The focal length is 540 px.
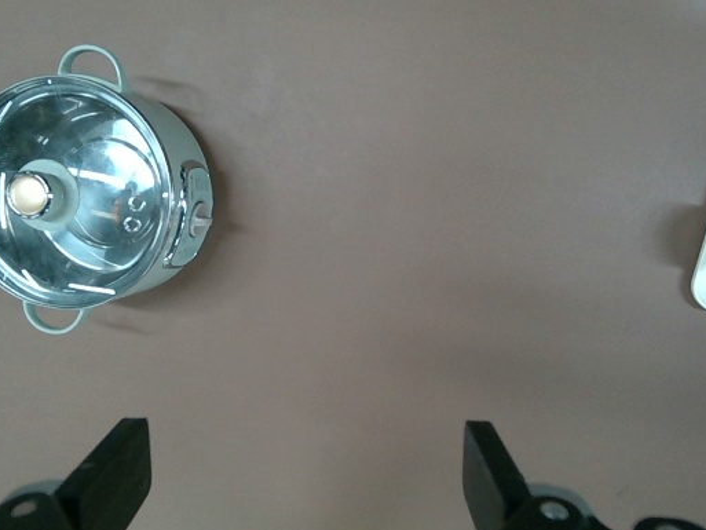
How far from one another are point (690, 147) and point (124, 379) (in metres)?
0.765

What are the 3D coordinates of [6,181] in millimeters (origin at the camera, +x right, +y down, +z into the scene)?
(-379, -92, 565)

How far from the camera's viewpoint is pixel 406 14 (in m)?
0.627

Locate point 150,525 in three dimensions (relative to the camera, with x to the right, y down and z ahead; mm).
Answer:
(-279, 358, 734)

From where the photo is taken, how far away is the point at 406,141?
646 millimetres

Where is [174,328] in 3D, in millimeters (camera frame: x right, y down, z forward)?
(-235, 83, 695)

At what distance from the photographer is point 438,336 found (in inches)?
26.63

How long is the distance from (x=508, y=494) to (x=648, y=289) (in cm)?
62.9

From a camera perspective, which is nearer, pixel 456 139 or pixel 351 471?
pixel 456 139

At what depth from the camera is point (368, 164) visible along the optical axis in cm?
65.3

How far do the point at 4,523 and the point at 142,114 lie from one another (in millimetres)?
492

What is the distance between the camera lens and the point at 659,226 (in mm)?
643

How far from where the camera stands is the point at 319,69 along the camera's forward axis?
641mm

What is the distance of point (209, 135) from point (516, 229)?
39.7cm

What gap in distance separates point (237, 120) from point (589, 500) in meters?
0.656

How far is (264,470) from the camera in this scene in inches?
28.10

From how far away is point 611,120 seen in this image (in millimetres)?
630

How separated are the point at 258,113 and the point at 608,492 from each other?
0.651 metres

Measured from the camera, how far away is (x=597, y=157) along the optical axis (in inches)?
25.07

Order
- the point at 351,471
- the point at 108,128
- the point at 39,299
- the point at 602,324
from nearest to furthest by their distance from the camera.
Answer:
the point at 39,299
the point at 108,128
the point at 602,324
the point at 351,471

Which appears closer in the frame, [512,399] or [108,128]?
[108,128]

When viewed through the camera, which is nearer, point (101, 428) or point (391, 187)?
point (391, 187)

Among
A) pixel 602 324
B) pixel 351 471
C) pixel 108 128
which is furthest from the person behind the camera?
pixel 351 471
